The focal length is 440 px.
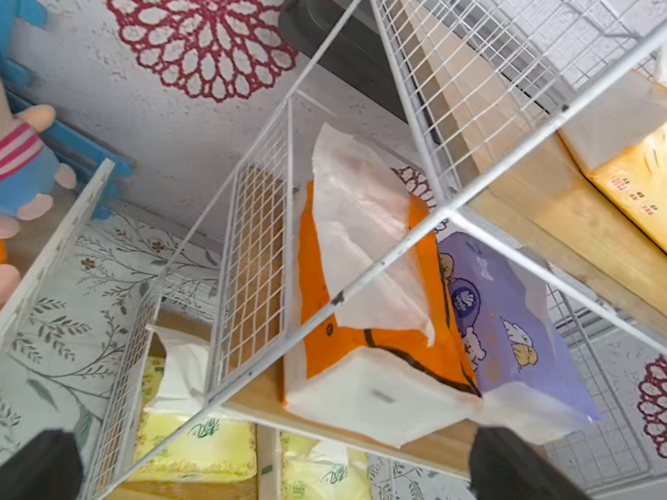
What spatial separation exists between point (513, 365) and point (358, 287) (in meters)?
0.203

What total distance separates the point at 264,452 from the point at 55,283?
28.1cm

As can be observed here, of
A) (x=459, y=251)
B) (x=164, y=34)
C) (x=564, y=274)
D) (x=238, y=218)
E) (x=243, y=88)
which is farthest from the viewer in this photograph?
(x=243, y=88)

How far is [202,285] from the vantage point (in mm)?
569

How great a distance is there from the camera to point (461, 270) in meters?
0.382

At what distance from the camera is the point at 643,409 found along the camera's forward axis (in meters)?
0.819

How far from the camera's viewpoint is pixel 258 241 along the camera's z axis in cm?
30.5

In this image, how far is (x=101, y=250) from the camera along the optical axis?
19.84 inches

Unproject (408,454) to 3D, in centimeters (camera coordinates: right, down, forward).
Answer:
(4.6, 12.2, 30.4)

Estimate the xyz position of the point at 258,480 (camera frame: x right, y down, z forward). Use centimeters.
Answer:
(-8.2, 22.2, 47.3)

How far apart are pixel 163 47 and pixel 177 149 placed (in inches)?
5.10

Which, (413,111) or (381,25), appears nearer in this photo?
(413,111)

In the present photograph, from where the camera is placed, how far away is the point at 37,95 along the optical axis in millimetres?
464

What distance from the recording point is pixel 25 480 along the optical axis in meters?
0.073

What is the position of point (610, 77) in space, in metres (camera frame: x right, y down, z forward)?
(0.066, -0.040, 0.110)

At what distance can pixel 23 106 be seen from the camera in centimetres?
42.3

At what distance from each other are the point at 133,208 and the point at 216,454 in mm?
330

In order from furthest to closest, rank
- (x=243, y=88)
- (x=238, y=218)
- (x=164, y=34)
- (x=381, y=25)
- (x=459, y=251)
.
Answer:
(x=243, y=88) > (x=164, y=34) > (x=459, y=251) > (x=238, y=218) > (x=381, y=25)

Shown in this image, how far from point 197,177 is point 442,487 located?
0.525m

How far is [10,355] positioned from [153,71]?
12.11 inches

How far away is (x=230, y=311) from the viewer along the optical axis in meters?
0.275

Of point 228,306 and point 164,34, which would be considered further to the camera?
point 164,34

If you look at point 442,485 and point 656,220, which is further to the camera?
point 442,485
